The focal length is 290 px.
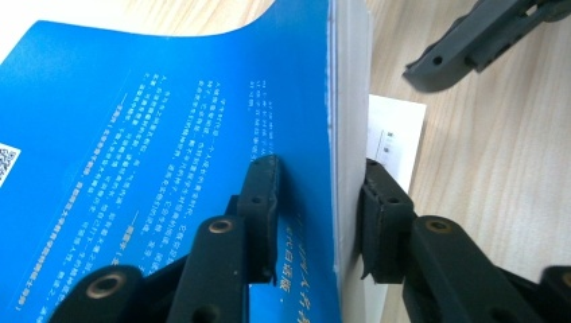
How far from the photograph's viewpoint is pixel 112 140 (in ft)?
0.560

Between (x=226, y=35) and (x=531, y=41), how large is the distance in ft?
0.594

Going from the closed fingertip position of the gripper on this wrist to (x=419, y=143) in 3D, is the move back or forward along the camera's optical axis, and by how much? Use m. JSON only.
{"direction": "forward", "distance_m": 0.042}

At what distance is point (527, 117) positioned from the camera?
15.0 cm

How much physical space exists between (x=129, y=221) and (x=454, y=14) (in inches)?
8.76

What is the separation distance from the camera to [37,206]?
166mm

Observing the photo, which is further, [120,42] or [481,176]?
[120,42]

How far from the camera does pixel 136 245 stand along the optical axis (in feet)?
0.481

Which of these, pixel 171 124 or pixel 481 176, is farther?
pixel 171 124

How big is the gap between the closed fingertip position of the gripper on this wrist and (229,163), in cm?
6.2

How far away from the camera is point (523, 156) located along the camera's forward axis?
0.144 m

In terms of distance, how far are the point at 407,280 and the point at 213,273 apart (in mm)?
47

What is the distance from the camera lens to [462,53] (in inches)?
3.89

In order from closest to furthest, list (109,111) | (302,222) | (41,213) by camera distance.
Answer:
(302,222) → (41,213) → (109,111)

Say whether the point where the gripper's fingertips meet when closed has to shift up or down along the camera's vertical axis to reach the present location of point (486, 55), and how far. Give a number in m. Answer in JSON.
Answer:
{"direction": "up", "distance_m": 0.044}

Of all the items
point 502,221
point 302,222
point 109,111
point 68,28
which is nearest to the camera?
point 302,222

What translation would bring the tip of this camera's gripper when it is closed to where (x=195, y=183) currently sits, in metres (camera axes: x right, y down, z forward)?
(-0.057, 0.005, 0.041)

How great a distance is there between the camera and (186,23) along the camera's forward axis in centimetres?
20.8

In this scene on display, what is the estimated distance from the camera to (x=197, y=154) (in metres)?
0.162

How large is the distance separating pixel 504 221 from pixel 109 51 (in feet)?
0.843

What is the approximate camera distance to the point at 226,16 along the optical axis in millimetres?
204

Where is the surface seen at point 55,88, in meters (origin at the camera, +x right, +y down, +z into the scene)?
(-0.152, -0.049, 0.193)

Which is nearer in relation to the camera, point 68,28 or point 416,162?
point 416,162

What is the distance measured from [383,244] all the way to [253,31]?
16.3 centimetres

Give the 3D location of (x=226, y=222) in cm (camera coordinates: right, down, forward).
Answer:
(-1.4, 1.5, 7.2)

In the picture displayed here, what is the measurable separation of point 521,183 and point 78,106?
257mm

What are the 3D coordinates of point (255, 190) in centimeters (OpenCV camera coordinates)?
(-0.8, 0.8, 8.4)
